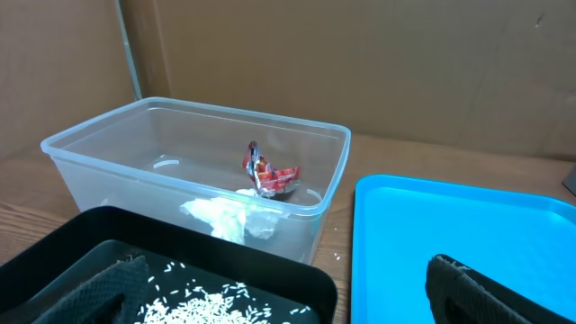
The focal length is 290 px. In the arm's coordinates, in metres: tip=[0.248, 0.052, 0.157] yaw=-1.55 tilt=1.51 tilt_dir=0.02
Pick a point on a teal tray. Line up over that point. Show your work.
Teal tray: at (468, 216)
Where the gripper would land: below the image
Error right in the image ≈ 0.248 m
Error up in the image ≈ 0.236 m
Image right, in the arm's axes = (cos(yaw), sin(yaw)) = (cos(-1.55), sin(-1.55)) = (0.021, -1.000)
Image up, in the arm's axes = (-sin(yaw), cos(yaw)) = (1.000, 0.021)
Move = error right × image right + error up × image up = 0.248 × (0.021, -1.000) + 0.236 × (1.000, 0.021) = (0.241, -0.243) m
Target = tip + move = (0.248, 0.052) + (0.241, -0.243) = (0.489, -0.191) m
Length of the move = √(0.241² + (-0.243)²) = 0.342 m
Already lined up (within 0.02 m)? 0.342 ≥ 0.02, so no
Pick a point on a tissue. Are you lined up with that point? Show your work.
Tissue: at (225, 216)
Where the gripper would land: below the image
Error right in the image ≈ -0.053 m
Error up in the image ≈ 0.146 m
Image right, in the arm's axes = (cos(yaw), sin(yaw)) = (cos(-1.55), sin(-1.55)) = (0.021, -1.000)
Image up, in the arm's axes = (-sin(yaw), cos(yaw)) = (1.000, 0.021)
Move = error right × image right + error up × image up = -0.053 × (0.021, -1.000) + 0.146 × (1.000, 0.021) = (0.145, 0.056) m
Target = tip + move = (0.248, 0.052) + (0.145, 0.056) = (0.393, 0.108) m
Length of the move = √(0.145² + 0.056²) = 0.155 m
Lined up (within 0.02 m)? 0.155 ≥ 0.02, so no
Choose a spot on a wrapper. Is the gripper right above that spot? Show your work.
Wrapper: at (268, 175)
Where the gripper would land: below the image
Error right in the image ≈ -0.017 m
Error up in the image ≈ 0.217 m
Image right, in the arm's axes = (cos(yaw), sin(yaw)) = (cos(-1.55), sin(-1.55)) = (0.021, -1.000)
Image up, in the arm's axes = (-sin(yaw), cos(yaw)) = (1.000, 0.021)
Move = error right × image right + error up × image up = -0.017 × (0.021, -1.000) + 0.217 × (1.000, 0.021) = (0.217, 0.022) m
Target = tip + move = (0.248, 0.052) + (0.217, 0.022) = (0.465, 0.074) m
Length of the move = √(0.217² + 0.022²) = 0.218 m
Lined up (within 0.02 m)? 0.218 ≥ 0.02, so no
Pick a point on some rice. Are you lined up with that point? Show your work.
Rice: at (207, 305)
Where the gripper would land: below the image
Error right in the image ≈ -0.064 m
Error up in the image ≈ 0.097 m
Image right, in the arm's axes = (cos(yaw), sin(yaw)) = (cos(-1.55), sin(-1.55)) = (0.021, -1.000)
Image up, in the arm's axes = (-sin(yaw), cos(yaw)) = (1.000, 0.021)
Move = error right × image right + error up × image up = -0.064 × (0.021, -1.000) + 0.097 × (1.000, 0.021) = (0.096, 0.066) m
Target = tip + move = (0.248, 0.052) + (0.096, 0.066) = (0.344, 0.118) m
Length of the move = √(0.096² + 0.066²) = 0.116 m
Lined up (within 0.02 m)? 0.116 ≥ 0.02, so no
